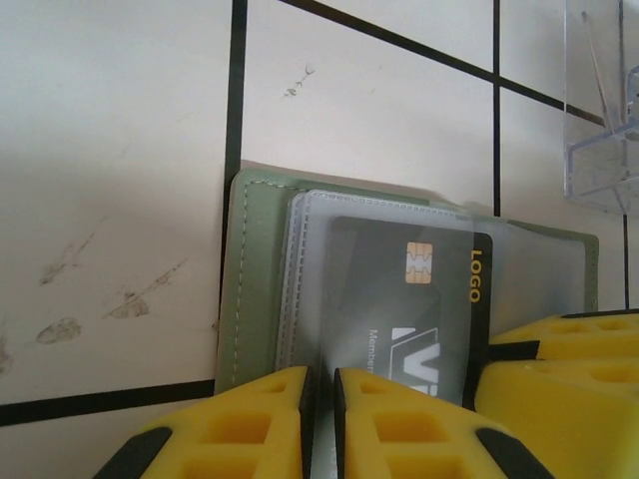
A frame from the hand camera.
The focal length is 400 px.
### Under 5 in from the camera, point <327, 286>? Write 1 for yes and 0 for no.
1

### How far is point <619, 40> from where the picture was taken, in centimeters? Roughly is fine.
That's 20 cm.

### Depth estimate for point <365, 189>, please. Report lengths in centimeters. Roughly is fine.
It's about 11 cm away.

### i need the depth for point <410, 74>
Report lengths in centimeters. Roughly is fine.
It's roughly 12 cm from the lens.

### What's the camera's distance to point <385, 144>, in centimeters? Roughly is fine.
12 cm or so.

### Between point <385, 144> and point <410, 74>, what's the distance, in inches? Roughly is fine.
About 1 in.

